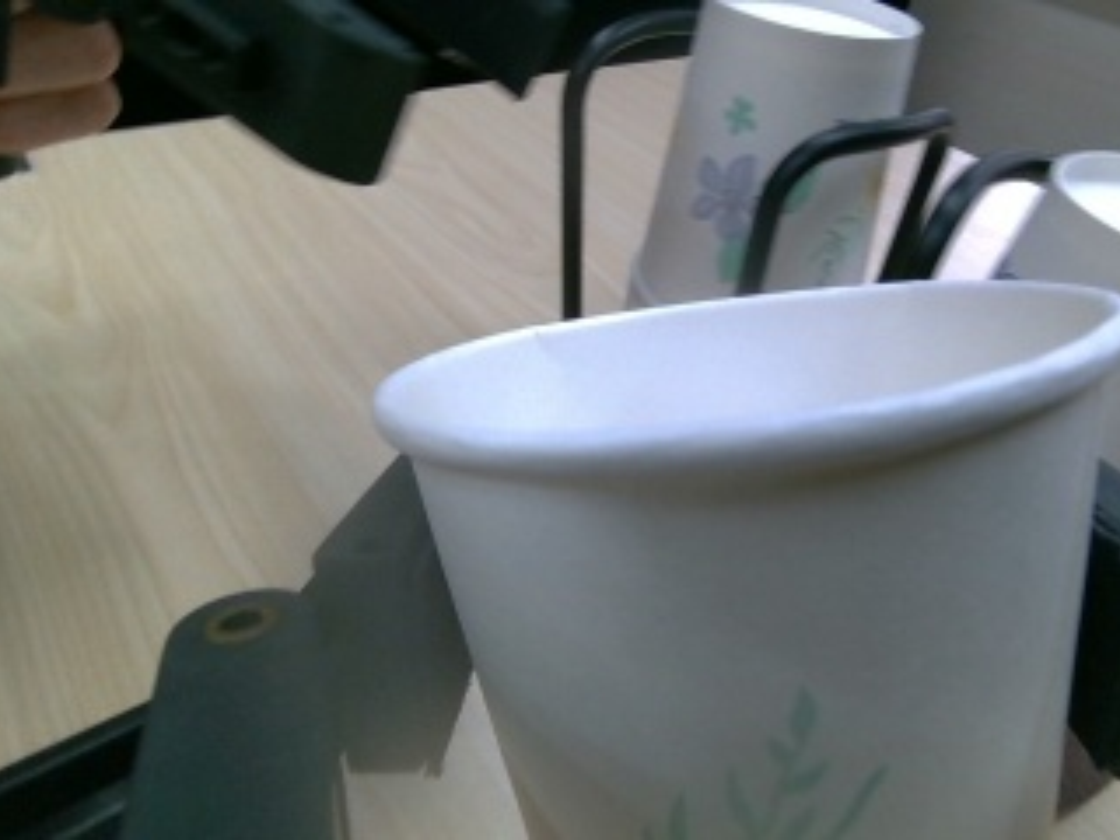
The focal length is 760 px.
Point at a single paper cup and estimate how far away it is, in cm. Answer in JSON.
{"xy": [768, 579], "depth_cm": 5.2}
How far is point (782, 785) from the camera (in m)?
0.060
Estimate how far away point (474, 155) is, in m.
0.435
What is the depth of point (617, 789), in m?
0.063
